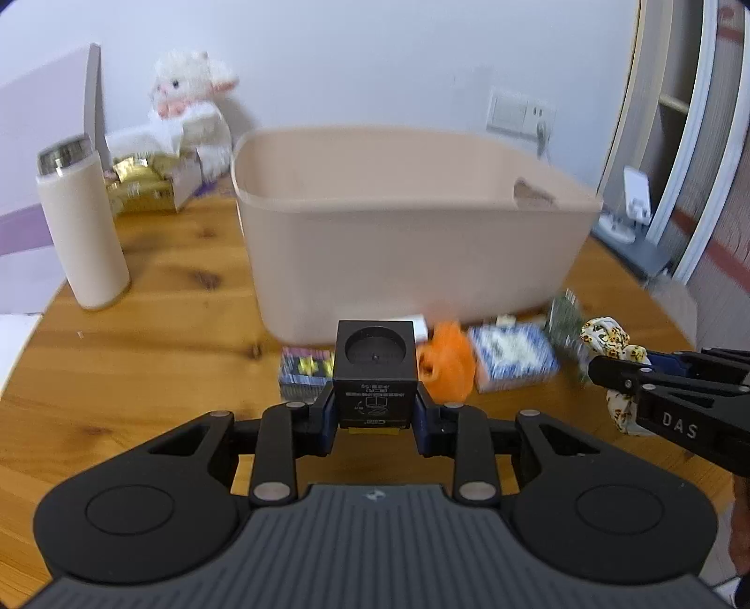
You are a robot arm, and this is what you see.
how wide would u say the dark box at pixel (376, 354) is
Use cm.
3.1 centimetres
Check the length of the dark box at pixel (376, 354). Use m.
0.044 metres
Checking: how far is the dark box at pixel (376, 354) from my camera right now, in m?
0.137 metres
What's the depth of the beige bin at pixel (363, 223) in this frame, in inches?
7.2 inches
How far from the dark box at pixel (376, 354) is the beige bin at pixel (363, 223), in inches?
3.1 inches
